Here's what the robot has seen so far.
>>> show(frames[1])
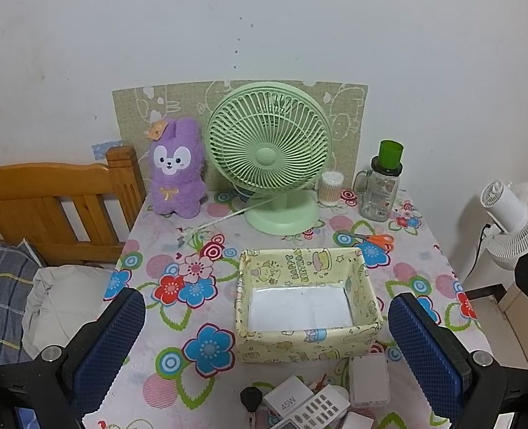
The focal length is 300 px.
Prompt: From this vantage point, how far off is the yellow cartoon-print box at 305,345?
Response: 14.6 in

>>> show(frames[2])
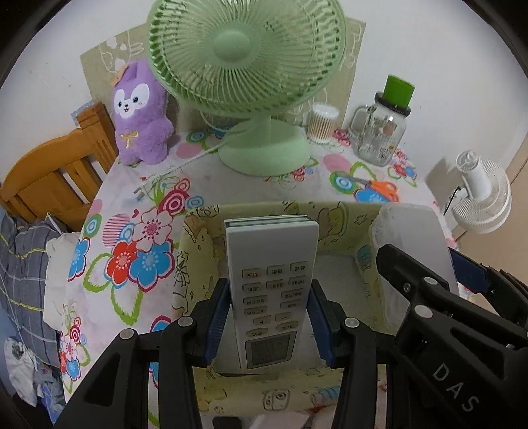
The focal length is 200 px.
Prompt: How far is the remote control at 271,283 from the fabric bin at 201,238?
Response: 3.9 in

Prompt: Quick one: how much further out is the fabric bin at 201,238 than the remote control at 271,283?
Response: 3.0 in

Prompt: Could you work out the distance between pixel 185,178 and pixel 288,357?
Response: 12.1 in

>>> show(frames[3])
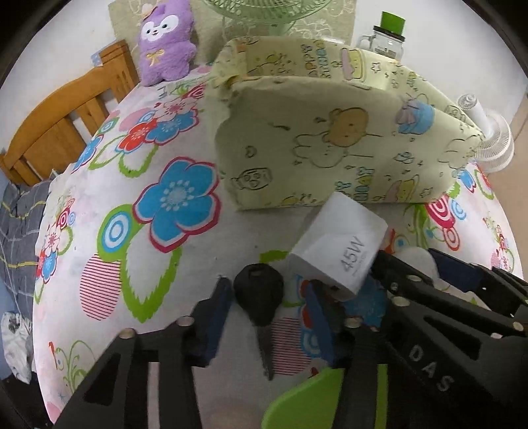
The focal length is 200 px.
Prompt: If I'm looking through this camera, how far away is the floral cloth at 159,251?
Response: 5.4 in

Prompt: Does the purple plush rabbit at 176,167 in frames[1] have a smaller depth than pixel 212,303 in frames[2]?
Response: no

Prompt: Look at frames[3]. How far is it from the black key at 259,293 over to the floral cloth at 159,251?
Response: 3.2 in

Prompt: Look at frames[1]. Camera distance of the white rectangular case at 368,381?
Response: 14.2 in

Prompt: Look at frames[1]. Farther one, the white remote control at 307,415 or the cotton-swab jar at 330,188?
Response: the cotton-swab jar

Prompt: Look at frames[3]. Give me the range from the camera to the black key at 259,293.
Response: 4.6 in

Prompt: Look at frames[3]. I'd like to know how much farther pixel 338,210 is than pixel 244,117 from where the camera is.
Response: 1.9 in

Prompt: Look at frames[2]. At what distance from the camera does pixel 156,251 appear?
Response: 9.8 in

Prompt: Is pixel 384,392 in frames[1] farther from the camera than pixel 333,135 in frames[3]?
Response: yes

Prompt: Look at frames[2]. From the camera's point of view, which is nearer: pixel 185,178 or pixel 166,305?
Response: pixel 166,305

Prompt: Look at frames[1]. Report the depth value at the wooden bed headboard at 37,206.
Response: 29.2 in

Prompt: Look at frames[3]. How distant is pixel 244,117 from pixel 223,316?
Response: 3.6 in

